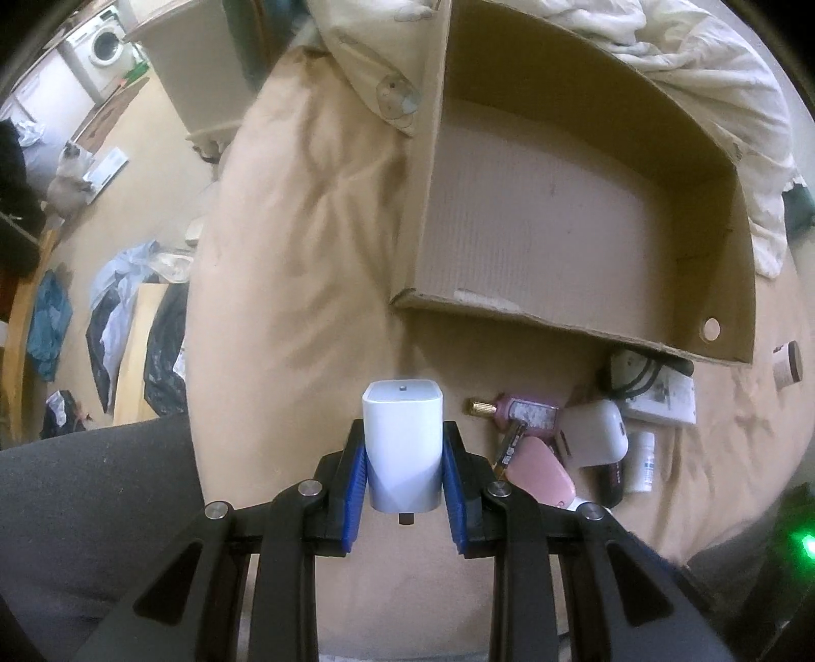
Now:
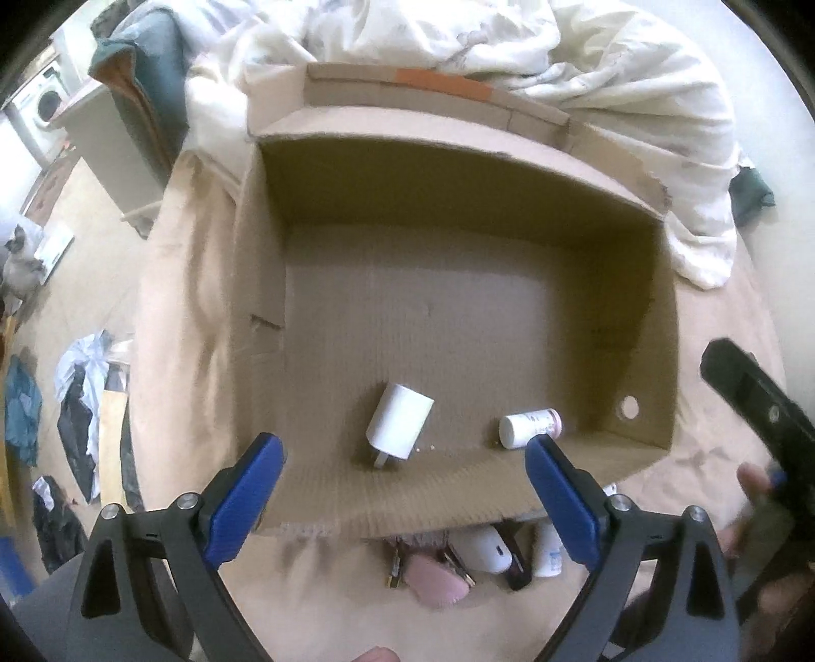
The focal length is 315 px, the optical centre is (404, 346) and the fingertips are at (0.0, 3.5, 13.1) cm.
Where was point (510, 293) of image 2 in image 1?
[616, 199]
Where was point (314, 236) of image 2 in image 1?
[456, 105]
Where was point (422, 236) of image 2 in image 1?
[545, 132]
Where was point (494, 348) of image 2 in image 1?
[604, 239]
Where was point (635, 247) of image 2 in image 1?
[715, 189]
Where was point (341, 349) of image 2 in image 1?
[473, 197]
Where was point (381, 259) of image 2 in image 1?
[512, 137]
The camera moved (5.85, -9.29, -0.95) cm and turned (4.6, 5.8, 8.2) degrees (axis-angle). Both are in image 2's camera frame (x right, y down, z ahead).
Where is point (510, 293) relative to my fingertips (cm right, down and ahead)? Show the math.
Same point in image 1: (616, 199)
Lens distortion: too large to triangulate
Estimated depth ~ 24.9 cm
Right of the camera ~ 8.9 cm
Down from the camera ~ -4.4 cm
From the fingertips = (right, down, depth) - fingertips = (8.9, -4.4, 24.9) - (0.0, 3.5, 13.1) = (8.9, -7.9, 11.8) cm
Between the fingers? no
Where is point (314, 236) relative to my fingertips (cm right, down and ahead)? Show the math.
Same point in image 1: (456, 105)
Lens distortion: too large to triangulate
Estimated depth ~ 21.7 cm
Right of the camera ~ -6.7 cm
Down from the camera ~ -8.1 cm
From the fingertips = (right, down, depth) - fingertips = (-6.7, -8.1, 21.7) - (0.0, 3.5, 13.1) = (-6.7, -11.6, 8.6) cm
Between the fingers? no
